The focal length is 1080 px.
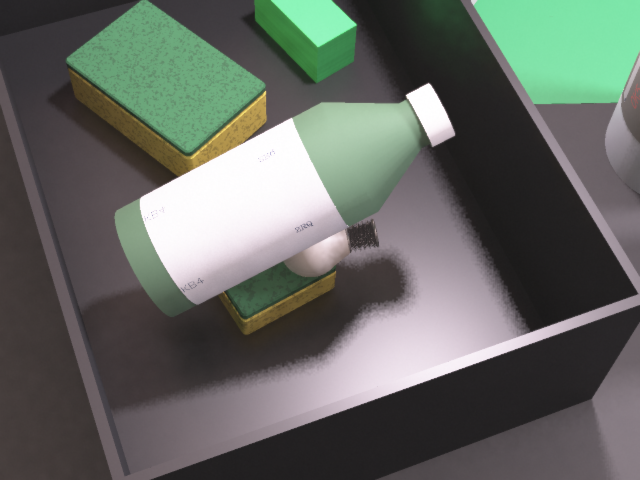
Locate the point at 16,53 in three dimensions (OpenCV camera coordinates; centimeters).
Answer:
(-20.4, -12.5, 72.4)

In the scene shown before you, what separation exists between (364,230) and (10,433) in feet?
0.73

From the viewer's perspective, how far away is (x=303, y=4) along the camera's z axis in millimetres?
704

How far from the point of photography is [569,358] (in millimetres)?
532

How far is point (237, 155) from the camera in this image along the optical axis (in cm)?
54.6

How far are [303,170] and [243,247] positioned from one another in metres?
0.05

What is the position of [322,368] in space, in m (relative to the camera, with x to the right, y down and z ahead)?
(0.001, 0.073, 0.611)

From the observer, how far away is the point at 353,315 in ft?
2.06

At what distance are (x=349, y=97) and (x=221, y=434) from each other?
9.69 inches

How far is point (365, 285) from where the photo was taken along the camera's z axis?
0.64 m

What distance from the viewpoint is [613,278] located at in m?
0.53

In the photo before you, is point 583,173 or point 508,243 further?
point 583,173

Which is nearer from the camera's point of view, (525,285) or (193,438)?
(193,438)

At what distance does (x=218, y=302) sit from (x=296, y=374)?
2.54 inches

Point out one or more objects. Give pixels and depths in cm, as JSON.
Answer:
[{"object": "bottle", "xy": [274, 196], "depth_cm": 53.2}]

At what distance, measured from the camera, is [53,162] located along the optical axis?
67.9 cm

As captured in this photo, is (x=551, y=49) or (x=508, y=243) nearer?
(x=508, y=243)

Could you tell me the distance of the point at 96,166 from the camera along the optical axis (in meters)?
0.68
